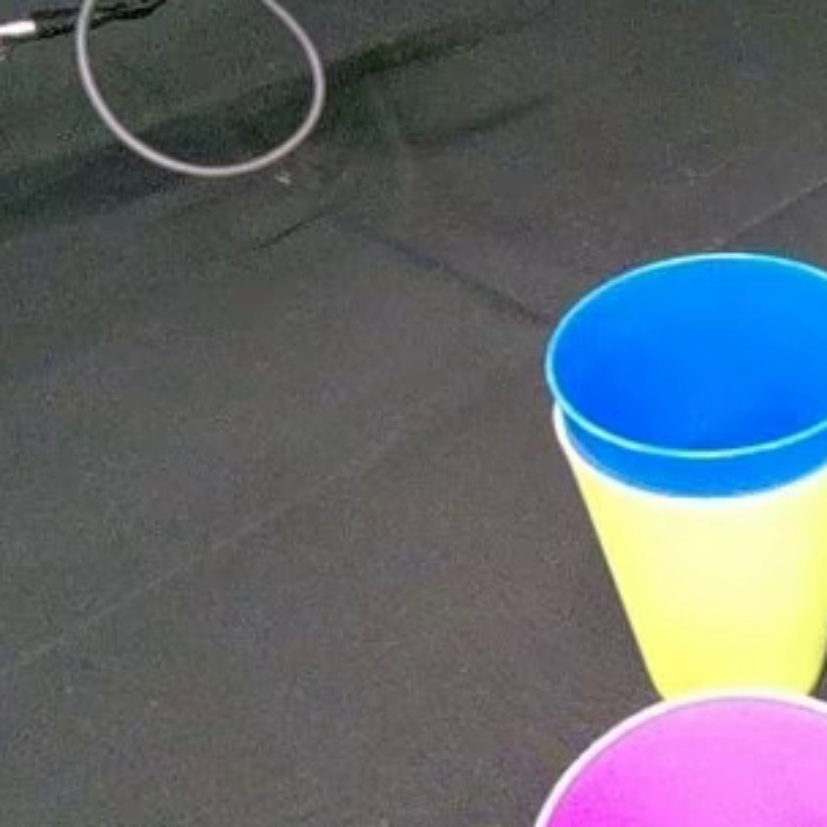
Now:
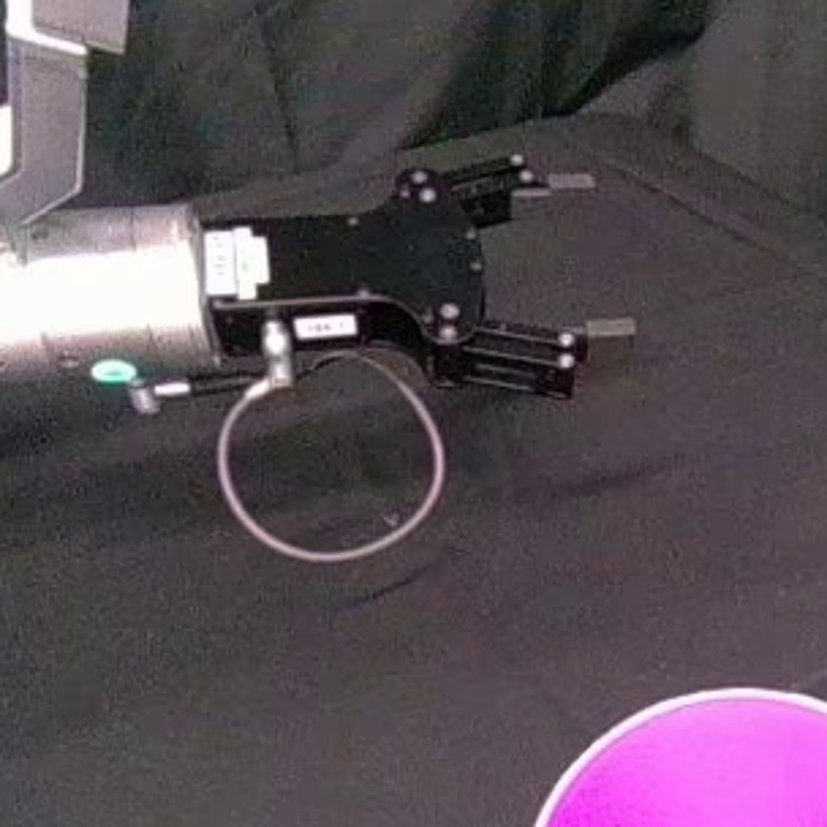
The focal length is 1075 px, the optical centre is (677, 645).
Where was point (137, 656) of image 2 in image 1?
[45, 323]
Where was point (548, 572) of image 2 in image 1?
[454, 193]
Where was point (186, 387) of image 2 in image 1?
[31, 25]
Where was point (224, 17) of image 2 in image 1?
out of view
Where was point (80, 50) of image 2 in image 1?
out of view
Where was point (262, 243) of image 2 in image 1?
out of view
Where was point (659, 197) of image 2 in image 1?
out of view
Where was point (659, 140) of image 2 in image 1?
out of view
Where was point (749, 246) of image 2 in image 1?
out of view
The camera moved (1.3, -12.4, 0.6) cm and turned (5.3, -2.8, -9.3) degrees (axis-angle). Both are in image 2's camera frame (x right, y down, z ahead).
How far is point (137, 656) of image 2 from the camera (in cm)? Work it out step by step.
In image 1: (45, 323)
Lens distortion: small
Without the rotation = (45, 323) rotated by (-5.3, 2.8, 9.3) degrees = (178, 347)
Disparity in y = 347 - 656 = -309 px
Pixels from centre = 347 - 645 = -298 px
Depth = (focal length · move down - pixels from centre · move ahead) / disparity = (1075 · (-12.4) - (-298) · 0.6) / (-309) = (-13330 - (-178.8)) / (-309) = -13151.2 / (-309) = 42.6 cm
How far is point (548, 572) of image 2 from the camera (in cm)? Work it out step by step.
In image 1: (454, 193)
Lens distortion: small
Without the rotation = (454, 193) rotated by (-5.3, 2.8, 9.3) degrees = (579, 284)
Disparity in y = 284 - 572 = -288 px
Pixels from centre = 284 - 645 = -361 px
Depth = (focal length · move down - pixels from centre · move ahead) / disparity = (1075 · (-12.4) - (-361) · 0.6) / (-288) = (-13330 - (-216.6)) / (-288) = -13113.4 / (-288) = 45.5 cm
